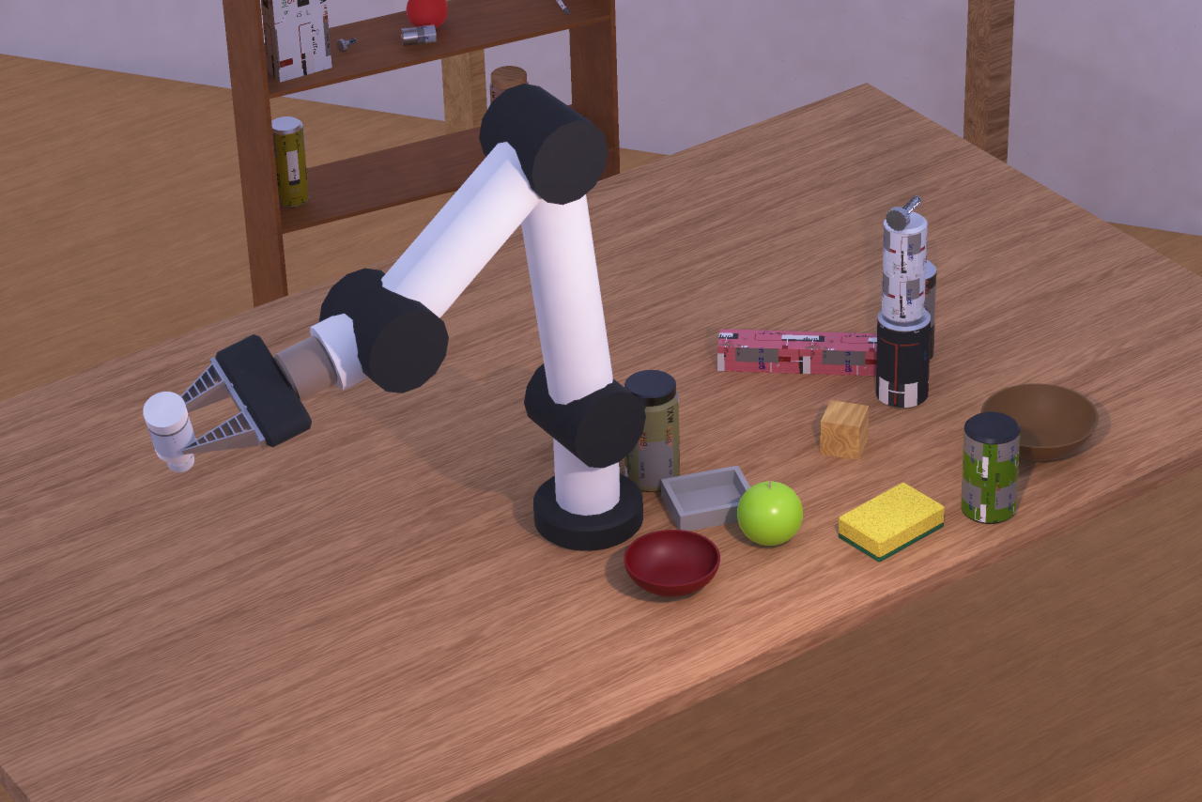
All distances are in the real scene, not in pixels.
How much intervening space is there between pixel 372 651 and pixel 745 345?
72.6 centimetres

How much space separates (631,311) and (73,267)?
7.158 feet

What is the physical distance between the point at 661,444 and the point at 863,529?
0.269 m

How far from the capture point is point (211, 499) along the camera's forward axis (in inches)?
154.48

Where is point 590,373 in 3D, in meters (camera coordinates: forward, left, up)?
(3.700, 0.012, 0.032)

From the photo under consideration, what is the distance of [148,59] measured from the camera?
6803 mm

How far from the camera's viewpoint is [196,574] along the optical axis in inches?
149.40

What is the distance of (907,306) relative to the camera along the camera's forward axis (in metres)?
3.969

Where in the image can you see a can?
(902,362)

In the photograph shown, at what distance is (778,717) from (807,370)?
99.8 cm

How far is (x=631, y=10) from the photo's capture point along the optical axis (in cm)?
632.4

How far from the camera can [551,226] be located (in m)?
3.576

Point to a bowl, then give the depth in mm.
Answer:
(1046,419), 4000 mm

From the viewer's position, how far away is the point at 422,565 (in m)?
3.796

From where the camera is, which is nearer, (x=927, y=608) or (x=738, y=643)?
(x=738, y=643)

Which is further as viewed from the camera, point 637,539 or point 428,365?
point 637,539

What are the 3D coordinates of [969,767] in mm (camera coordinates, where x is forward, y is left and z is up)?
(4851, -555, -552)

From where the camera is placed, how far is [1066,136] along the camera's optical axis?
6.134 meters

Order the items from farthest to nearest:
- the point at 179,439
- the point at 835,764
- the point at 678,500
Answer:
the point at 835,764 > the point at 678,500 > the point at 179,439
